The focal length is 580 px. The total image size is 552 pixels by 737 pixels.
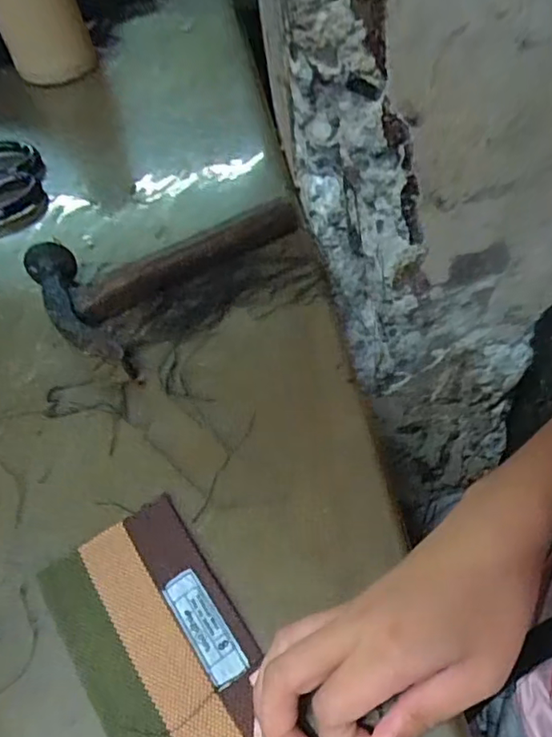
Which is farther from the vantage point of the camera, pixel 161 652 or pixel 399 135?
pixel 399 135

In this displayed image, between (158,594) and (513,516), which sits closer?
(513,516)

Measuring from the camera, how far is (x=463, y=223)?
1.435 feet

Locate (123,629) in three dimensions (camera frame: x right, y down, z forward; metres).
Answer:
(-0.077, 0.132, 0.282)

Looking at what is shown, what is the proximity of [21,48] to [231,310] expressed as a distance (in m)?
0.41

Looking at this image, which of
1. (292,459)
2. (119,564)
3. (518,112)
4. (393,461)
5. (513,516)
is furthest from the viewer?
(393,461)

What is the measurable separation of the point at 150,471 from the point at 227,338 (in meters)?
0.11

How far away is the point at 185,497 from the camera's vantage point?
33.0 centimetres

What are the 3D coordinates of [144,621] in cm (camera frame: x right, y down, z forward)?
(-6.7, 12.9, 28.2)

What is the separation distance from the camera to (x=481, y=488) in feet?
0.84

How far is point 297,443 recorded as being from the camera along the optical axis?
0.34 metres

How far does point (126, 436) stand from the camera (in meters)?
0.37

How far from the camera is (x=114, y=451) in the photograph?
36.0cm

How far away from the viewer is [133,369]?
0.40 metres

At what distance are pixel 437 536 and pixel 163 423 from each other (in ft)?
0.62

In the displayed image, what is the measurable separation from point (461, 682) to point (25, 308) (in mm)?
399

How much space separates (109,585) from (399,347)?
0.33 m

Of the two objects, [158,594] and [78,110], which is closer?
[158,594]

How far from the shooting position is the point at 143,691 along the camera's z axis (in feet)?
0.85

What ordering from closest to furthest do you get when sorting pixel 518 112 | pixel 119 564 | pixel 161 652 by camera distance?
pixel 161 652
pixel 119 564
pixel 518 112

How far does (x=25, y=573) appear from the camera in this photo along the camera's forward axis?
31.6 cm

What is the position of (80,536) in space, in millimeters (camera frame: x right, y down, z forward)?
(-109, 97, 326)

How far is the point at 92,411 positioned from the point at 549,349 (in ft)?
1.55
